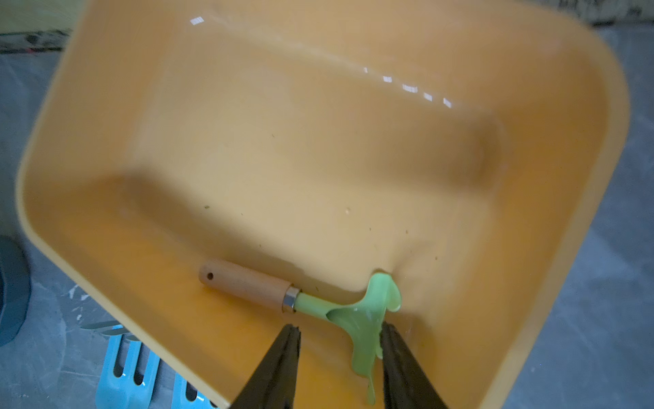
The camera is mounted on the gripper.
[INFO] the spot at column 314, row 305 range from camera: 17.6 cm.
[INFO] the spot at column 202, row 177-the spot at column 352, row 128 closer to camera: The spot at column 352, row 128.
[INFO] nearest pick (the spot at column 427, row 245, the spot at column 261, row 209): The spot at column 427, row 245.
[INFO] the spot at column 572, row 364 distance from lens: 15.9 cm.
